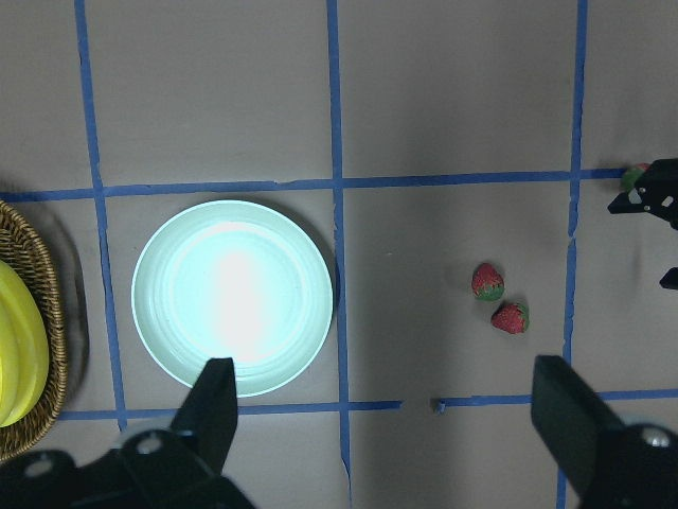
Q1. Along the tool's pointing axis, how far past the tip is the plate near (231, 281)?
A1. The plate near (231, 281) is 33.1 cm ahead.

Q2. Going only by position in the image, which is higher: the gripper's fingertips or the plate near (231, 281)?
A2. In the image, the plate near (231, 281) appears higher than the gripper's fingertips.

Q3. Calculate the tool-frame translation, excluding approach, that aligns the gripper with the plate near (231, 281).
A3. The gripper should go 13.6 cm to the left and 6.0 cm down.

